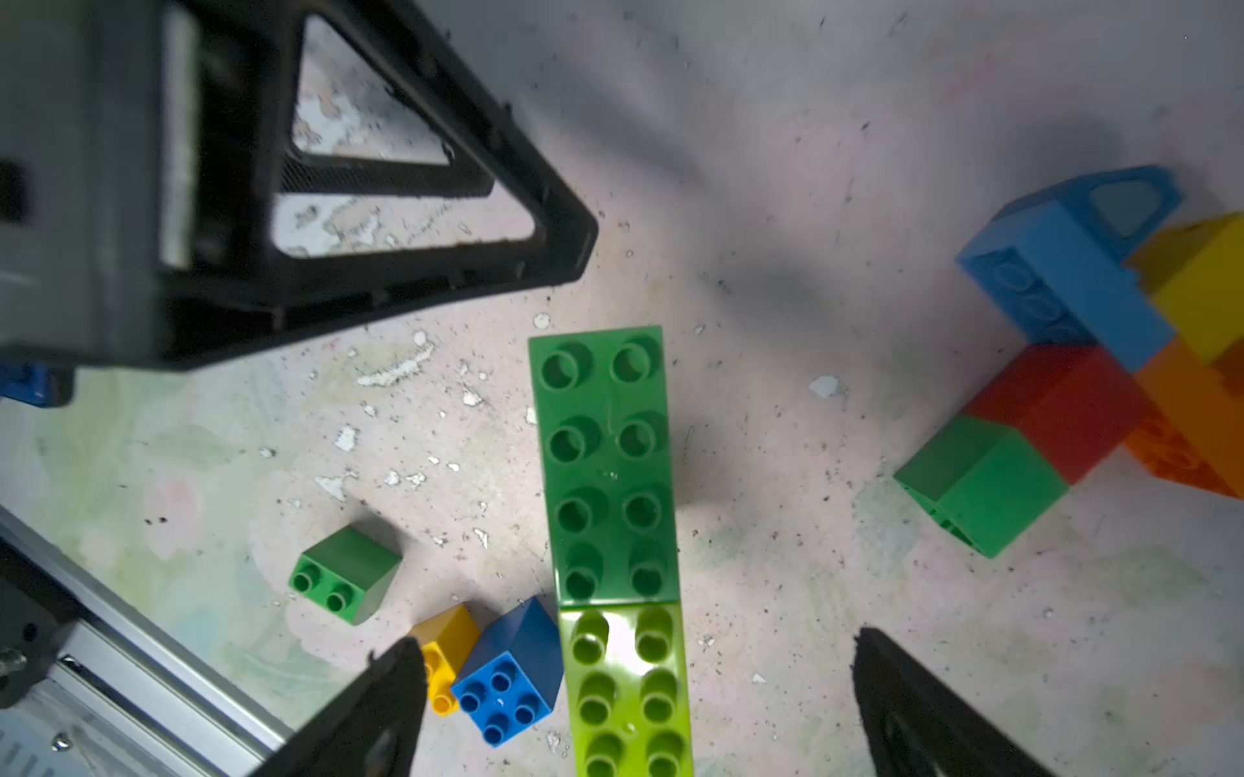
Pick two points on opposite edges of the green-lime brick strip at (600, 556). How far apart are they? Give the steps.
Actual size ~ 3.1 cm
Edges: (552, 560), (678, 550)
Apparent size = sqrt((678 - 552)**2 + (560 - 550)**2) = 126 px
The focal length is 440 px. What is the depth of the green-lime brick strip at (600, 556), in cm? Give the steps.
Depth = focal length * actual size / apparent size = 440 * 3.1 / 126 = 10.8 cm
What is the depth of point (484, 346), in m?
0.201
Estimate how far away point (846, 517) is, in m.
0.203
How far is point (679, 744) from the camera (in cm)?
11.4
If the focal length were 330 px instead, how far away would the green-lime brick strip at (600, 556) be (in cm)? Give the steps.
Depth = focal length * actual size / apparent size = 330 * 3.1 / 126 = 8.1 cm
